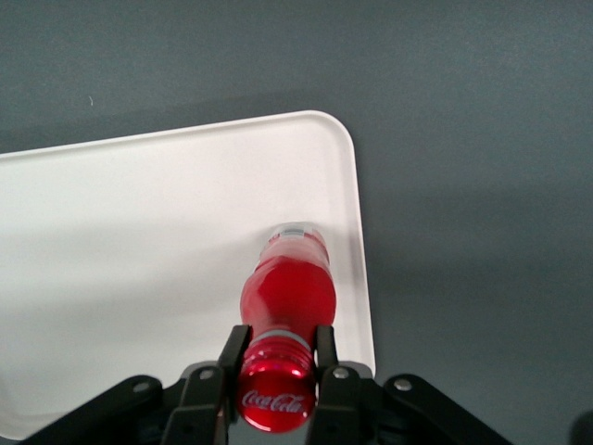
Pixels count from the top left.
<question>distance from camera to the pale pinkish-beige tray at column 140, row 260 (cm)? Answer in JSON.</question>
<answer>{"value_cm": 30.7}</answer>
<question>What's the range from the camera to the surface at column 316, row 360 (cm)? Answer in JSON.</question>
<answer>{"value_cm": 13.0}</answer>
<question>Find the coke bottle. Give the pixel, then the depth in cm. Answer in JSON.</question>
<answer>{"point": [288, 297], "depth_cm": 16.1}</answer>
